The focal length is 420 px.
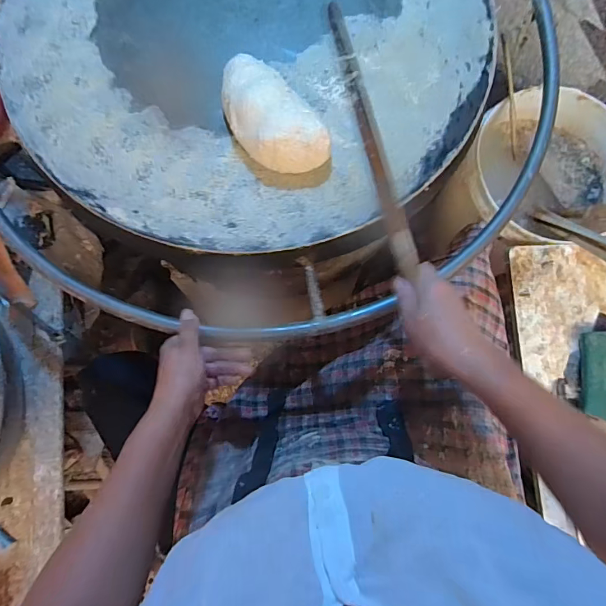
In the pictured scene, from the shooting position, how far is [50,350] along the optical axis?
26.80 inches

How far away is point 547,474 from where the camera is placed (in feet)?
1.193

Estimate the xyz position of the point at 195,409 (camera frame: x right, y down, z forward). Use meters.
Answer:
(-0.113, 0.112, 0.442)

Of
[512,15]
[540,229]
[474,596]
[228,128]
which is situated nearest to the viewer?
[474,596]

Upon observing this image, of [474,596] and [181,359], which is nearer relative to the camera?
[474,596]

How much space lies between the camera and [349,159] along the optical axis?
508mm

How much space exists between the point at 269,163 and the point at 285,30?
0.654ft

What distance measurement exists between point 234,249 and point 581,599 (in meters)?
0.411

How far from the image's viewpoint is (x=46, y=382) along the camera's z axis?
67.6 centimetres

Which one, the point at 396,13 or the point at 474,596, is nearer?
the point at 474,596

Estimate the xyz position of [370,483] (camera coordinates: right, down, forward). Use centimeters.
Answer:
(4.8, 12.8, 30.0)

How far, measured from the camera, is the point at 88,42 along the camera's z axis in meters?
0.540

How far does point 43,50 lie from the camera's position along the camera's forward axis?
1.770 ft

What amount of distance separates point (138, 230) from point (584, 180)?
2.601 feet

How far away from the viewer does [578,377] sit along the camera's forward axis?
2.092ft

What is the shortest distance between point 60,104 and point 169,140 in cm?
14.6

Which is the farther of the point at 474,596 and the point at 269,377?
the point at 269,377

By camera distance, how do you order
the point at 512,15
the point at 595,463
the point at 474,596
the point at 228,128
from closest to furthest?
the point at 474,596, the point at 595,463, the point at 228,128, the point at 512,15

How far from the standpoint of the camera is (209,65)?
1.746 ft

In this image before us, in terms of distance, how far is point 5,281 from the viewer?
2.273 ft

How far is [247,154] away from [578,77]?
73.6cm

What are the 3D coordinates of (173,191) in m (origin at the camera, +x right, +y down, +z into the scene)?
(-0.153, -0.131, 0.498)

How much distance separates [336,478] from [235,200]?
13.01 inches
